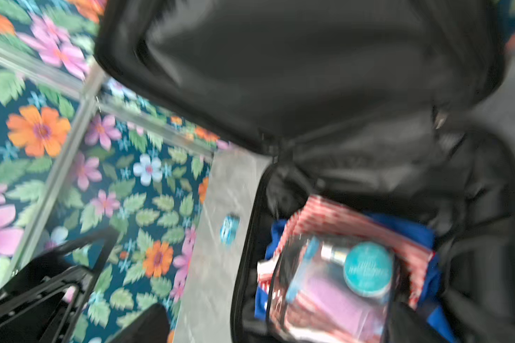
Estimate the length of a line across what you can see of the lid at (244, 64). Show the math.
True size ≈ 42.1 cm
Edge pixels: (100, 64), (503, 64)
Size in the image = 503 − 100 = 403 px
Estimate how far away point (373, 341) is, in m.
0.280
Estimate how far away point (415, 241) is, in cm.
31.5
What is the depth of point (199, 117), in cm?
38.5
